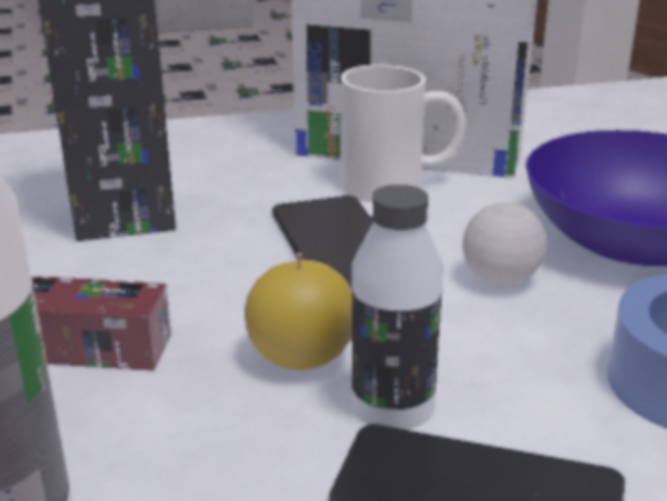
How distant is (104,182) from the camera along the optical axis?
75.9cm

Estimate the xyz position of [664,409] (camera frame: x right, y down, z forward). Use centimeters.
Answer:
(19.2, 9.2, 56.1)

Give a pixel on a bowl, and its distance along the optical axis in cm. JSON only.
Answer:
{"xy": [649, 195], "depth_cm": 82.3}

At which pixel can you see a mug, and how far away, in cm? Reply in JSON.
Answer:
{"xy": [390, 129], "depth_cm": 80.8}

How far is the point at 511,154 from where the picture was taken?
87.4 centimetres

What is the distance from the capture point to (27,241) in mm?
778

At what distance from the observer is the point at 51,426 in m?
0.437

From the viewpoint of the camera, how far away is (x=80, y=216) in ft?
2.514

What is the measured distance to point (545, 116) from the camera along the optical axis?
1.027m

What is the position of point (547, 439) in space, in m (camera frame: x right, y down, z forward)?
(0.122, 0.108, 0.558)

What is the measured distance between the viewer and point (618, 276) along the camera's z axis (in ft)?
2.383

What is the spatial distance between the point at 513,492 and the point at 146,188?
39.3cm

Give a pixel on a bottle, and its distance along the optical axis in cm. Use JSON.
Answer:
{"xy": [395, 312], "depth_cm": 52.9}

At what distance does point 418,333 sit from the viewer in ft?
1.763
